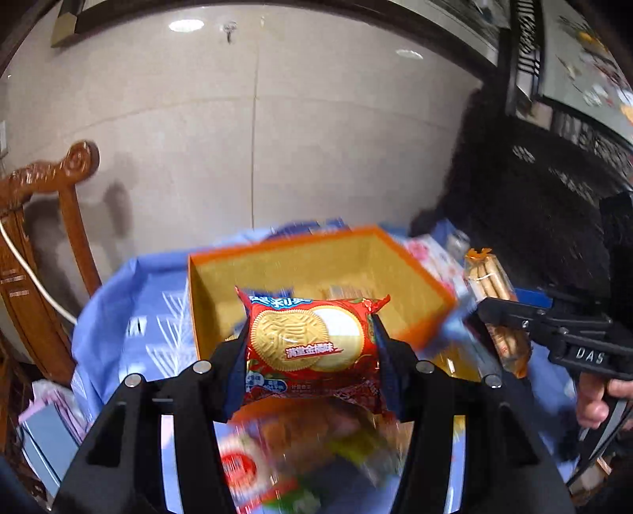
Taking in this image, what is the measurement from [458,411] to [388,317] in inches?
14.66

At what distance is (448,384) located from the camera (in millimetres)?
63

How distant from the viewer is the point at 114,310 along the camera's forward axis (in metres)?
0.318

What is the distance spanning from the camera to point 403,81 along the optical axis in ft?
1.300

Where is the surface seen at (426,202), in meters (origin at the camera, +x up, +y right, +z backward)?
(0.164, 0.324, -0.630)

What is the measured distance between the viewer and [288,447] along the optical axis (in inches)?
8.09

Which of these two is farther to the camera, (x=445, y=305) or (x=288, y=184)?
(x=288, y=184)

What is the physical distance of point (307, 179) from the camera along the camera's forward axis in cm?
48.8

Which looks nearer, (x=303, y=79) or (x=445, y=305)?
(x=445, y=305)

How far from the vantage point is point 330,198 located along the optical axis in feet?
1.744

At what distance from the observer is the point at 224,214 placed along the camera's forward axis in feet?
1.556

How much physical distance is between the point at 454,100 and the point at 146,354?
0.853m

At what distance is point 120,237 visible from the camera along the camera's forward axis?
40.9cm

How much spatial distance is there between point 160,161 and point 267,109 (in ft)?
0.724

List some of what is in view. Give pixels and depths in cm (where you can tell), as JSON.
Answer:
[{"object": "orange box", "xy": [419, 285], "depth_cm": 36.8}, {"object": "red biscuit pack", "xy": [313, 348], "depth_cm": 9.3}, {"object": "wooden chair", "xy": [78, 234]}, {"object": "glossy wall", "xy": [253, 131], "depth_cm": 39.1}]

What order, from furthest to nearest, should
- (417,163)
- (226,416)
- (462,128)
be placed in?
1. (417,163)
2. (462,128)
3. (226,416)

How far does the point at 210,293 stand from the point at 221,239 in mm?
169

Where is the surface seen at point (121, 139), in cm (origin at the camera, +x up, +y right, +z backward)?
(22.2, -35.2, -30.0)
